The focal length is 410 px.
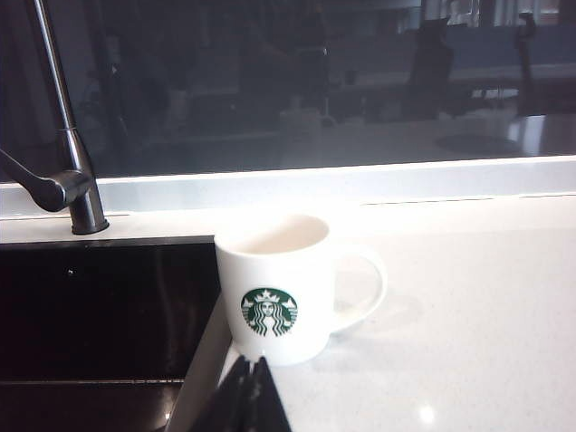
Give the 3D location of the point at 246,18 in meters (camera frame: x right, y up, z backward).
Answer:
(-0.056, 0.268, -0.562)

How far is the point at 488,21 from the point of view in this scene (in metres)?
0.546

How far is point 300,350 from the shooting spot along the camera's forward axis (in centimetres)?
29.1

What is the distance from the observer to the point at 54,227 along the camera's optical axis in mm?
606

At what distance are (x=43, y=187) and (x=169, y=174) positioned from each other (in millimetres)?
184

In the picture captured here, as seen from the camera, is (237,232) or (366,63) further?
(366,63)

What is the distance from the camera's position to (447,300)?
360 mm

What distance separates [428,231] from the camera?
0.503m

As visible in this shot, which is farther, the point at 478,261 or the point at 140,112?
the point at 140,112

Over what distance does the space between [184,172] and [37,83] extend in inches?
9.32

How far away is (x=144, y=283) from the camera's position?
0.522 m

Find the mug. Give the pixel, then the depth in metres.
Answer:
[279,286], 0.266 metres

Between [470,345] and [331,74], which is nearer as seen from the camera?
[470,345]

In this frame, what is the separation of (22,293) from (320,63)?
49.7 cm

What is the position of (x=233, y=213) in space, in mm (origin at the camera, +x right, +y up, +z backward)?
(-81, 4, -610)

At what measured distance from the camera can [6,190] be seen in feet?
2.100

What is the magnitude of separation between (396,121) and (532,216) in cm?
22.0

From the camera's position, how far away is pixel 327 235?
28.7 centimetres
